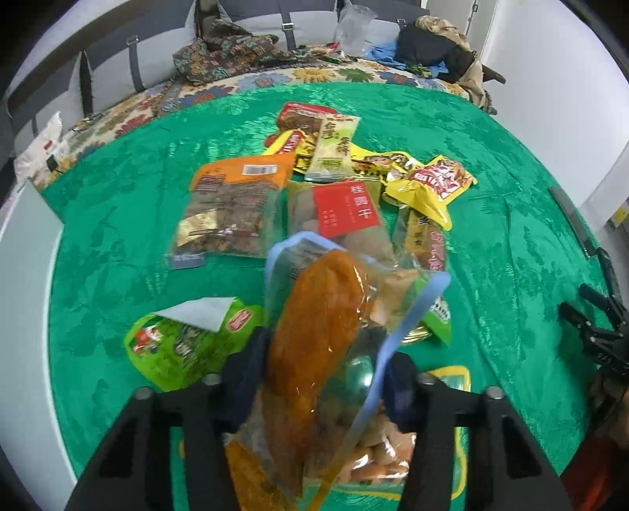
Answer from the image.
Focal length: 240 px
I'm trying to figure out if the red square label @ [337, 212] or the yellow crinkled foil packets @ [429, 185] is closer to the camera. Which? red square label
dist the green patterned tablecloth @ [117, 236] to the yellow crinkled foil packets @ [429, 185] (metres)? 0.301
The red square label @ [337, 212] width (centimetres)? 3.5
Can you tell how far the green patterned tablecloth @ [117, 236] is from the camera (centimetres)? 18.4
